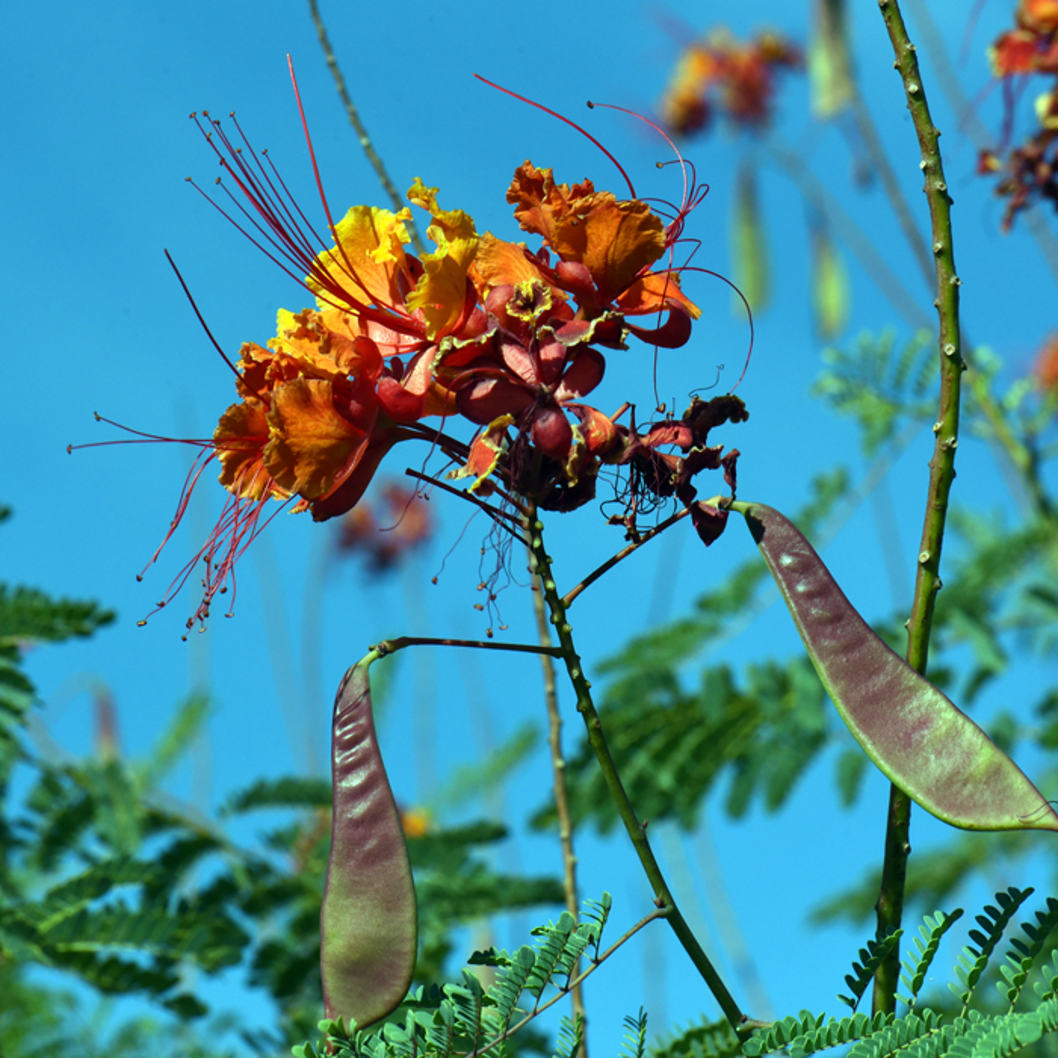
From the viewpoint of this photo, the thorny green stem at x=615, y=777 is 0.368 meters away.
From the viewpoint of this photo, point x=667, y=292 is 0.422 meters away.
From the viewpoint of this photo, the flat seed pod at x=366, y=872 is 0.376 meters away.
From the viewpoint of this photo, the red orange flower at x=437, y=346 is 0.412 meters away.
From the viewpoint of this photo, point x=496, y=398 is 0.397 meters away.
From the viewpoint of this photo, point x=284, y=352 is 0.418 meters away.
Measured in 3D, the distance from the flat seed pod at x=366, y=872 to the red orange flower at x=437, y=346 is 0.121 meters.
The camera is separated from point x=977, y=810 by 0.360 meters.
